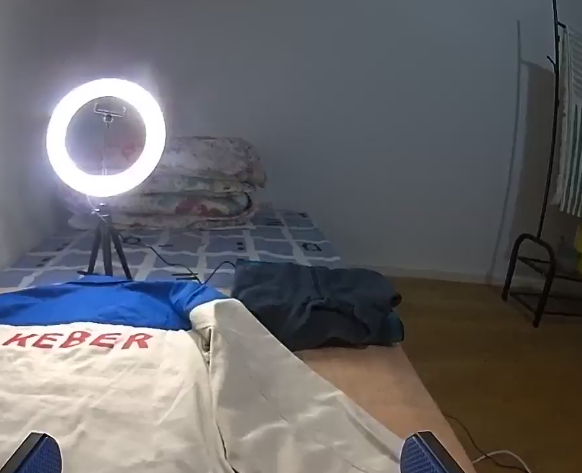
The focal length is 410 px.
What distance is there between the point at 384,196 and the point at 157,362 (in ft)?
5.633

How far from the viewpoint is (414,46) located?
1887 mm

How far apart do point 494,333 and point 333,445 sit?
1.466m

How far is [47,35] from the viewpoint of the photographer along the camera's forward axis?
1.199 meters

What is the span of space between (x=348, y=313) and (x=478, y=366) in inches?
37.02

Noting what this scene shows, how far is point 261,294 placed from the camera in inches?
27.00

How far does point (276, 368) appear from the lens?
53.0 centimetres

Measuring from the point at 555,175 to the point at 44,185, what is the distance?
2.300m

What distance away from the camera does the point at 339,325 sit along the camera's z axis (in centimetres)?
64.4

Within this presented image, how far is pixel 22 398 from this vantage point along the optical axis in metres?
0.413

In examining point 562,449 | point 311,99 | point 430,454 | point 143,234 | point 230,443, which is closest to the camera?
point 430,454

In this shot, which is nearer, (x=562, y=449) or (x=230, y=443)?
(x=230, y=443)

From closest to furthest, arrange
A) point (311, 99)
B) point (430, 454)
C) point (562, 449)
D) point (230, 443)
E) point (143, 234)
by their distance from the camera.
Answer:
point (430, 454), point (230, 443), point (562, 449), point (143, 234), point (311, 99)

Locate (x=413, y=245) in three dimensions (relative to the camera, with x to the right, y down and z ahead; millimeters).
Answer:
(673, 27, 2153)

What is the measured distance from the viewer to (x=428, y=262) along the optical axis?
2.192 m

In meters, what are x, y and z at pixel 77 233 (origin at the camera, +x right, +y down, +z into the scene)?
(-0.780, -0.036, 1.348)

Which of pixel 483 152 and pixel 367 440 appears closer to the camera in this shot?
pixel 367 440

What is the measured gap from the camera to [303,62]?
1.854 m

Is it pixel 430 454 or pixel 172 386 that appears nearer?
pixel 430 454

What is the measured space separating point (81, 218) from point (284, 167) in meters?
0.983

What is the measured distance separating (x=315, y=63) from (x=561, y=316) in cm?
185.2

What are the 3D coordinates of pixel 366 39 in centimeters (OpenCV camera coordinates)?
(40.3, -101.1, 185.6)

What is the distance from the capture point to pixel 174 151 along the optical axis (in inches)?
53.35
